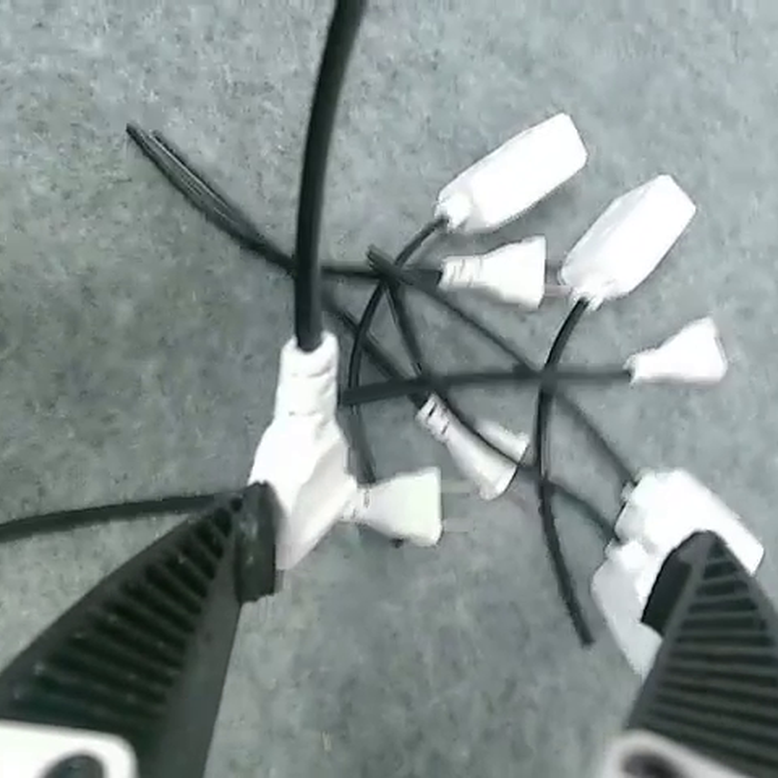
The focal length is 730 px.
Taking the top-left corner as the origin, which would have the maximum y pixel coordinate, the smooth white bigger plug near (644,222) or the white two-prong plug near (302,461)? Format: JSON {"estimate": "the white two-prong plug"}
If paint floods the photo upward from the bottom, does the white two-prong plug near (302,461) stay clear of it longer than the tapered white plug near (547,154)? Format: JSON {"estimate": "no"}
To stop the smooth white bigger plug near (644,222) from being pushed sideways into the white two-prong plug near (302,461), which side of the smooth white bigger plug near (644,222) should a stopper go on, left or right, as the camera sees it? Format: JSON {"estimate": "left"}
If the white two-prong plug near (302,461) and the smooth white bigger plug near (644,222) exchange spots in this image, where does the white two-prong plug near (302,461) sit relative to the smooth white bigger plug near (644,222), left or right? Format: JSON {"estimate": "right"}
